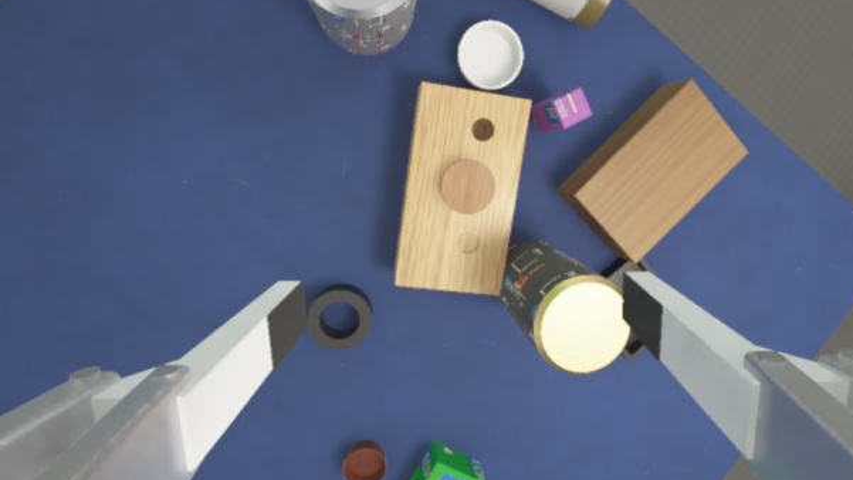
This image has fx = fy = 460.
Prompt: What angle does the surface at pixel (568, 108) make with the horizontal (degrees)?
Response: 0 deg.

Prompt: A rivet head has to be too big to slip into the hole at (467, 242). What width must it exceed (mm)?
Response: 17mm.

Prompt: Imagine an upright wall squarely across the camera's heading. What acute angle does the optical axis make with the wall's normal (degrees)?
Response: 78 deg.

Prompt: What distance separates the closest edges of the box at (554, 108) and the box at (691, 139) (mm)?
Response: 40mm.

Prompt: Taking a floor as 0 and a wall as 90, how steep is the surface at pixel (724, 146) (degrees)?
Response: 0 deg.

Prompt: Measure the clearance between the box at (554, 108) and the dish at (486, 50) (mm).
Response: 28mm.

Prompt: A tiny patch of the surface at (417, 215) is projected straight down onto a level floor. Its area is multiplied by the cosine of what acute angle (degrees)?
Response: 0 deg.

